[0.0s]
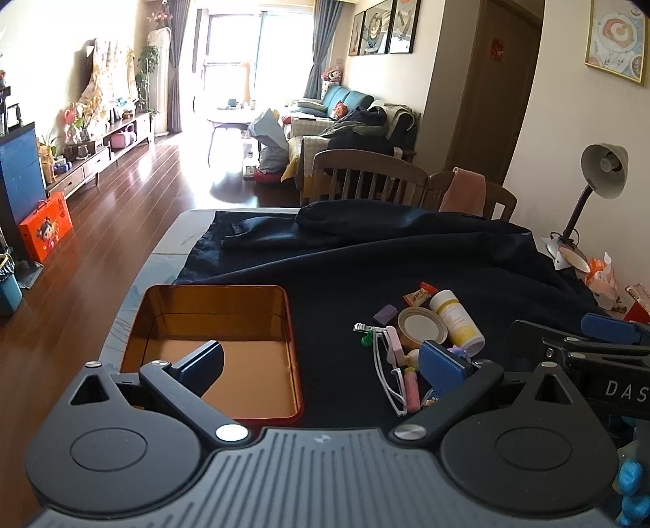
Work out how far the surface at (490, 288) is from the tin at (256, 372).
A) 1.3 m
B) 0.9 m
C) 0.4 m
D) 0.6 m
C)

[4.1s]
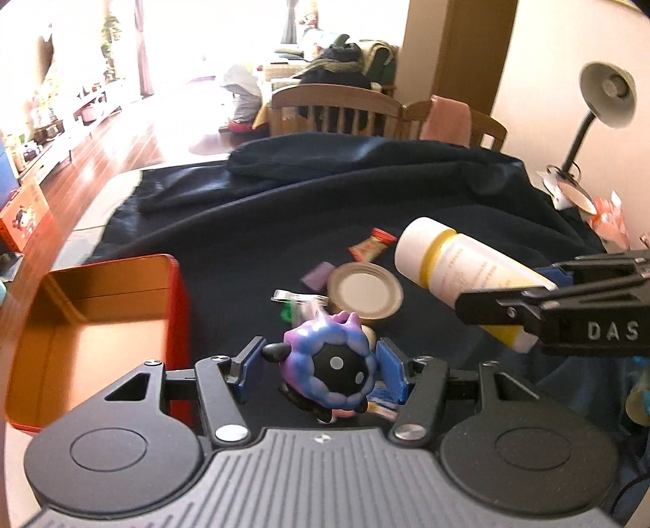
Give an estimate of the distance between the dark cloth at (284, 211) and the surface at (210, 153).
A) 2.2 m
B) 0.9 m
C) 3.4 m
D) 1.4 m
A)

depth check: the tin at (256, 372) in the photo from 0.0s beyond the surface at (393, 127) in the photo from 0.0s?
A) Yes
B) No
B)

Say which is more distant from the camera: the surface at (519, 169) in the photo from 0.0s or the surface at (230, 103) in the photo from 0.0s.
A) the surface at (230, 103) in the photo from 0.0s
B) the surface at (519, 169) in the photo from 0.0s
A)

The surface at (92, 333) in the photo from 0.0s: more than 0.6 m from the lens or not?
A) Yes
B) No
A)

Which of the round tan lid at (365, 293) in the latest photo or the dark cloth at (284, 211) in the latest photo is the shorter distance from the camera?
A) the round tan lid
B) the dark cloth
A)

